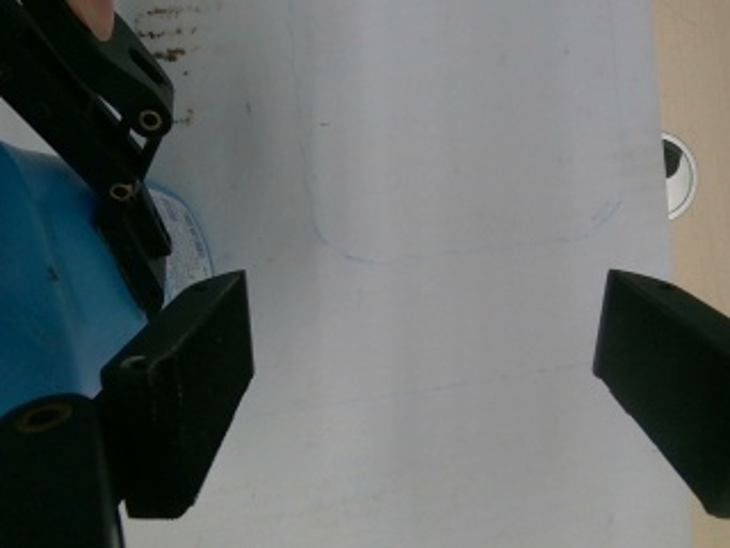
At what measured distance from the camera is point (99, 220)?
13.3cm

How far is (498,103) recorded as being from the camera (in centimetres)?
26.9

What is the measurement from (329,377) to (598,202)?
179 mm

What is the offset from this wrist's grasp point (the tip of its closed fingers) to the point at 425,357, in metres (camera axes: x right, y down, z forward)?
(0.021, 0.039, 0.157)

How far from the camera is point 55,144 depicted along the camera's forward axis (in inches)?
4.71

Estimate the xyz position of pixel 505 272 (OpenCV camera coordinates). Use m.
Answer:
(0.078, -0.001, 0.272)

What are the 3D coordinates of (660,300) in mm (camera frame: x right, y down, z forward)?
(51, 5, 84)

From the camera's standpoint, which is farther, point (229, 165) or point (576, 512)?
point (576, 512)

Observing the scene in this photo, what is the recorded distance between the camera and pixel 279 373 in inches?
10.38

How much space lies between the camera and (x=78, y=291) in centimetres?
11.6

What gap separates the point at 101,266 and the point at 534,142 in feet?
0.74

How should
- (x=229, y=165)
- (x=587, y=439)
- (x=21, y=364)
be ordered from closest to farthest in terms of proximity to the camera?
(x=21, y=364) → (x=229, y=165) → (x=587, y=439)

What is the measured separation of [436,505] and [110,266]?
217 millimetres

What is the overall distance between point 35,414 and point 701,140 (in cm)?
36.2

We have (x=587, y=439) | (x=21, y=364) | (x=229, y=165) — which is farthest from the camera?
(x=587, y=439)

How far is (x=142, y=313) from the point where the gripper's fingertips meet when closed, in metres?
0.10

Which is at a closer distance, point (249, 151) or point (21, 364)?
point (21, 364)

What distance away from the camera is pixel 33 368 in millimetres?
103

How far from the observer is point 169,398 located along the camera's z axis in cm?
6.7

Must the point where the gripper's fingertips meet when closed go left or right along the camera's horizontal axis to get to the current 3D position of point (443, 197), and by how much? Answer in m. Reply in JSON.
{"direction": "right", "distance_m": 0.031}

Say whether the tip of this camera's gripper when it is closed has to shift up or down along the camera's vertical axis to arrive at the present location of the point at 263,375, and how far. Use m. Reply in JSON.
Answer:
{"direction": "down", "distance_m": 0.047}

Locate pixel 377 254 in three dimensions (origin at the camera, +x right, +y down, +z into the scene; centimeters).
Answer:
(0.7, -1.0, 26.6)

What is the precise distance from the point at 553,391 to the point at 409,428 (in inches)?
3.30

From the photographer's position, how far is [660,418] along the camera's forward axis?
8.3 centimetres

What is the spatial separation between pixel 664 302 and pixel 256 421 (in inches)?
8.76

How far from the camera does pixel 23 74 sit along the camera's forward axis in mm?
109
